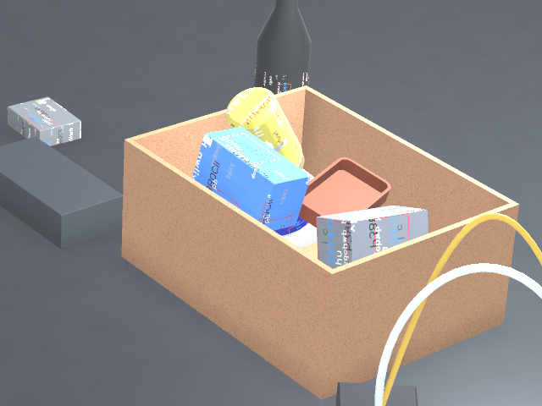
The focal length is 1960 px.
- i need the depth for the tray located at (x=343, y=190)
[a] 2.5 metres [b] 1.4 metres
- a
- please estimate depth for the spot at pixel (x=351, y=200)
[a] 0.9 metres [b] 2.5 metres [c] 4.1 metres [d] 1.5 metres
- b
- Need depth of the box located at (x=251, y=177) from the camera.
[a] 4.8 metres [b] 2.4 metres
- b
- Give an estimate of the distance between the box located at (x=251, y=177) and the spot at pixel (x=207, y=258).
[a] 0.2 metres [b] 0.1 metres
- b
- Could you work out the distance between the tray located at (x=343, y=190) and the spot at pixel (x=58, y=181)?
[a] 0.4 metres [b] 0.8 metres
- a
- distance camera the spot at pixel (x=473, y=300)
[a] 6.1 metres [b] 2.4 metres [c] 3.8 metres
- b
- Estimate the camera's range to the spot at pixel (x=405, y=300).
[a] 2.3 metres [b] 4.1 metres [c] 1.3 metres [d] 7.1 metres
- a
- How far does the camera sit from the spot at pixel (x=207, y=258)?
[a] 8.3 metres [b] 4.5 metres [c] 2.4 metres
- c
